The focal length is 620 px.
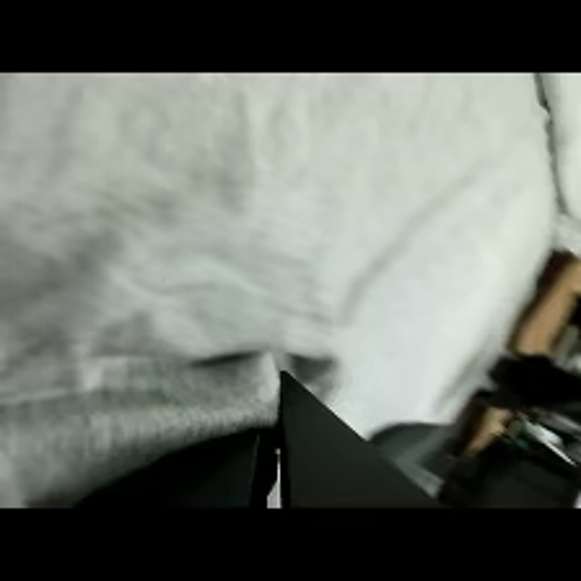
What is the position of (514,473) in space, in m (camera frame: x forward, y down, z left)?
(1.466, 0.408, -0.574)

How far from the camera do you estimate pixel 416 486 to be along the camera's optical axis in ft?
0.374

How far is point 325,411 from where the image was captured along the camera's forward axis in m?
0.144

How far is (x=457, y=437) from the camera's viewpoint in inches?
33.62

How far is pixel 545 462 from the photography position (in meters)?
1.445

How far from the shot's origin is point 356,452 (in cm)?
12.4

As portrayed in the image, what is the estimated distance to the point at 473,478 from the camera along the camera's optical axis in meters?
1.520

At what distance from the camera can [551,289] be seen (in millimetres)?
779

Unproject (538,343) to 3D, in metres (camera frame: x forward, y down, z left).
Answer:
(0.859, 0.060, -0.369)

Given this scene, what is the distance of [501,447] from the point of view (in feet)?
4.978

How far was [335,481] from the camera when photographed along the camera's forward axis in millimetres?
117

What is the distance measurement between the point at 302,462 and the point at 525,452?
1.511 meters

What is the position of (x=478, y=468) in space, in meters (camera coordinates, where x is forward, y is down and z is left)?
(1.524, 0.411, -0.508)
